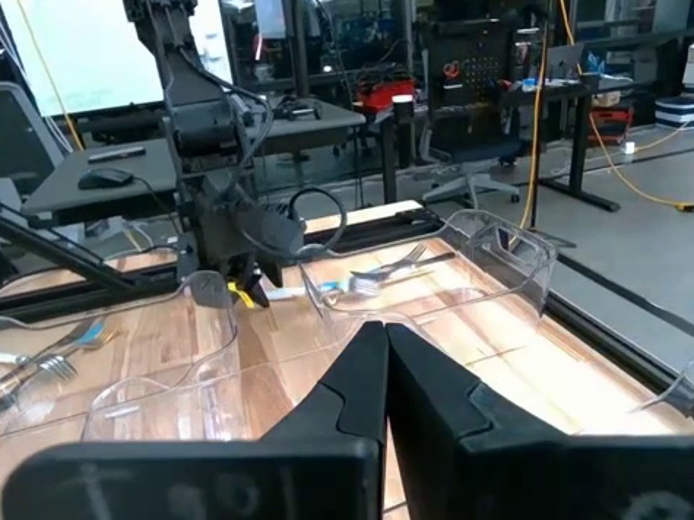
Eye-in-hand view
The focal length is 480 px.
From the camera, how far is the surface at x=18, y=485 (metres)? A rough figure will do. 0.03 m
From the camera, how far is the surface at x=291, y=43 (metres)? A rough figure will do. 1.38 m
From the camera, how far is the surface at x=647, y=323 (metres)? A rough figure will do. 1.96 m
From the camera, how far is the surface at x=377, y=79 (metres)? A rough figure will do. 2.80 m
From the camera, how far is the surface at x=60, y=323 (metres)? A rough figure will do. 0.65 m
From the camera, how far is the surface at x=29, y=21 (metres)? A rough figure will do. 2.47 m
